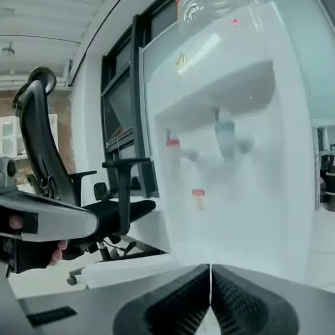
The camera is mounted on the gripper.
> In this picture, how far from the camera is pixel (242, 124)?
19.1 centimetres
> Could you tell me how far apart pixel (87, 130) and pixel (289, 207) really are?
234.0 centimetres
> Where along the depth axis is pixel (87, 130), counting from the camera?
205.0 centimetres
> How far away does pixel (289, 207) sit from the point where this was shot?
11.9 centimetres
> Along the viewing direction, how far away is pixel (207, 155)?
25.0 centimetres
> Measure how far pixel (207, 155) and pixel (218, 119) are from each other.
9.2 centimetres
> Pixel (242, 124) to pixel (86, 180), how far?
227.2 centimetres
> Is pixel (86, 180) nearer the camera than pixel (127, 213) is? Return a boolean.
False
